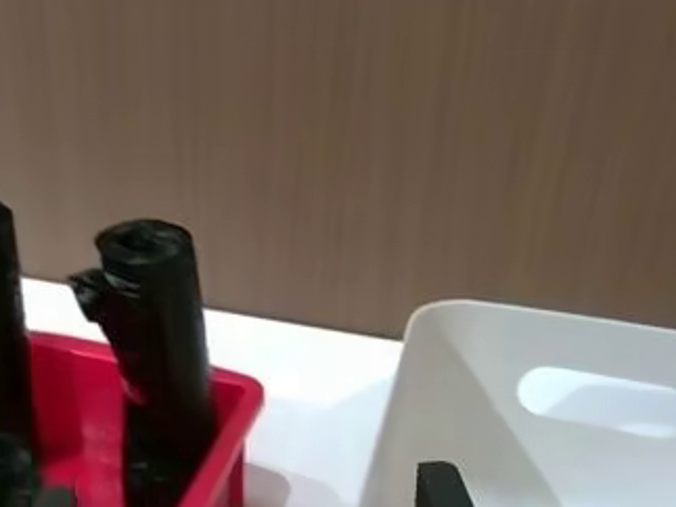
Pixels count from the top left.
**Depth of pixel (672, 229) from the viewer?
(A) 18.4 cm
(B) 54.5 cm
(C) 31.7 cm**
B

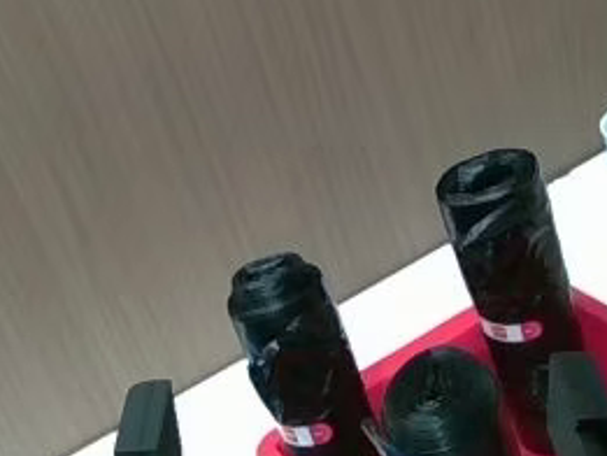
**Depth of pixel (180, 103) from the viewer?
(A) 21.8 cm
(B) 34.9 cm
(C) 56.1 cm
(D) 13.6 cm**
C

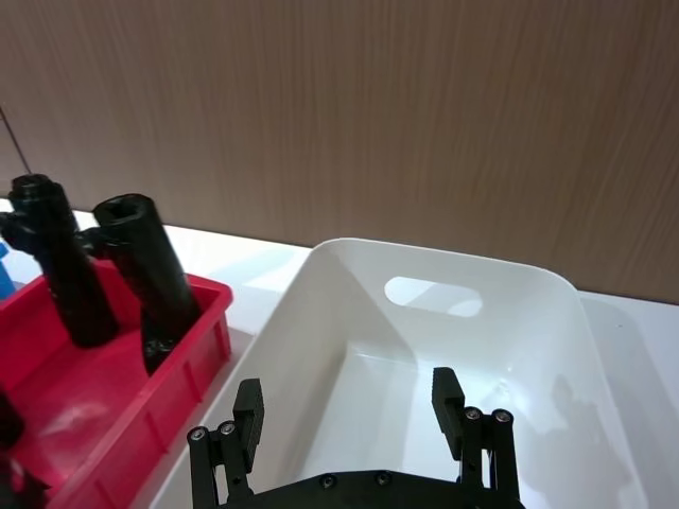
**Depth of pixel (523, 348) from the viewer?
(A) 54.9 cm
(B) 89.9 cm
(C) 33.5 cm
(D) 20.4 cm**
C

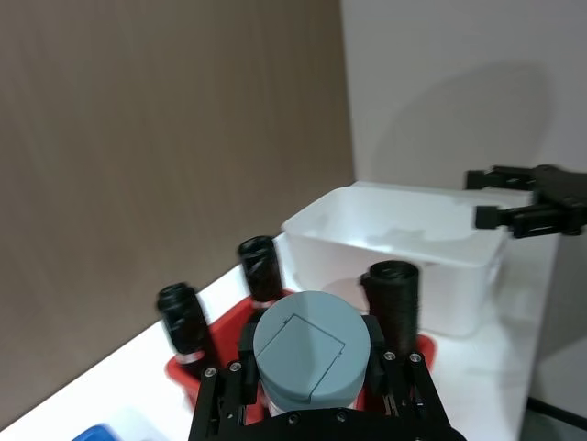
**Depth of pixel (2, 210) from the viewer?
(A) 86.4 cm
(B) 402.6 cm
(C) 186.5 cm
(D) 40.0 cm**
D

